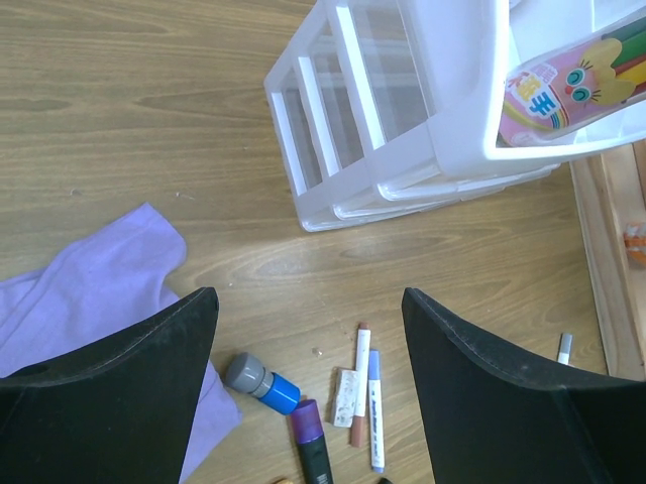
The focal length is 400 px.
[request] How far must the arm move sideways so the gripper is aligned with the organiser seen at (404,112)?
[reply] right 6.2 cm
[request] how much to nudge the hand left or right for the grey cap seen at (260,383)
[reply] left 4.9 cm
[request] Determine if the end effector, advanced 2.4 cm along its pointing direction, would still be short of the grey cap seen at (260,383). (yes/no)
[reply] yes
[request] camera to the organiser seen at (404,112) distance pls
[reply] 27.6 cm
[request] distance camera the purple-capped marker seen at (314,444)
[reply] 36.4 cm
